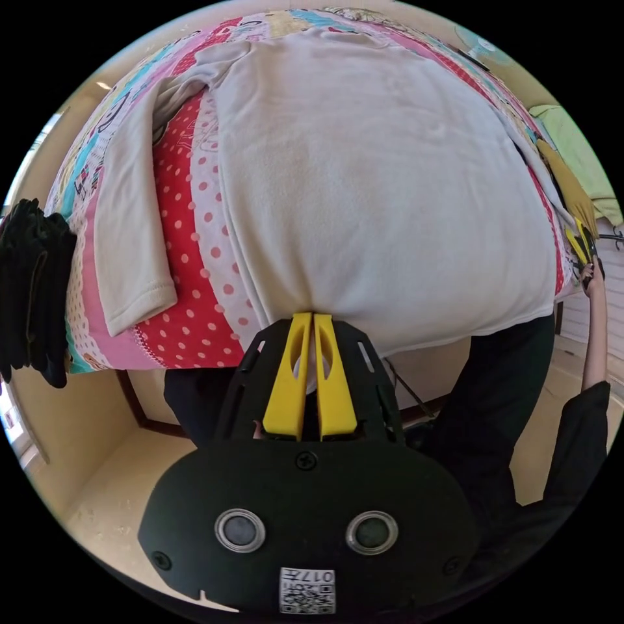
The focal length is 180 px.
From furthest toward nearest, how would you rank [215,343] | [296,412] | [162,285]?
[215,343]
[162,285]
[296,412]

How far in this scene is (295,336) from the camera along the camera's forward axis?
105 mm

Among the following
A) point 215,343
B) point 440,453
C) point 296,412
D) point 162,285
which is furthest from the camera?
point 440,453

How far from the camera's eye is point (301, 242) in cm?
11.8

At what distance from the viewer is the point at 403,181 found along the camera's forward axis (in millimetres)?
108

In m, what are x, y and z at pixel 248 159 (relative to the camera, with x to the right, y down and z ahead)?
(-0.047, -0.114, 0.096)

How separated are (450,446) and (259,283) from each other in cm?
37.4

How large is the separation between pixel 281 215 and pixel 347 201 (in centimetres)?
4.7

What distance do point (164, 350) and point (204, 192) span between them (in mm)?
152

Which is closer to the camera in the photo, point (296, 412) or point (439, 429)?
point (296, 412)

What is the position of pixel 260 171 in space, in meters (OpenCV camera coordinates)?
(-0.037, -0.103, 0.100)

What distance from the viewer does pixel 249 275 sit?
0.410 feet

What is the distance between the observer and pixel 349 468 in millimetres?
43

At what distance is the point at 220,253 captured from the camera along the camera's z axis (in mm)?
121

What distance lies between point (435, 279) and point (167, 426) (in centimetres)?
145.2

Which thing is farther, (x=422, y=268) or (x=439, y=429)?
(x=439, y=429)

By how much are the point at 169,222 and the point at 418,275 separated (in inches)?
8.18

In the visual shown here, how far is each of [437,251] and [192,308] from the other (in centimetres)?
20.5

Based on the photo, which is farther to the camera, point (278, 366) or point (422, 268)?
point (422, 268)

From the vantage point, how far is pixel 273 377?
79 millimetres

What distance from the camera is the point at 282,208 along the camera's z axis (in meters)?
0.109

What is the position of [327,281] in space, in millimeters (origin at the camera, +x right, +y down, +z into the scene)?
(9, -27, 128)

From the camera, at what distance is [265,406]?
6.7 centimetres
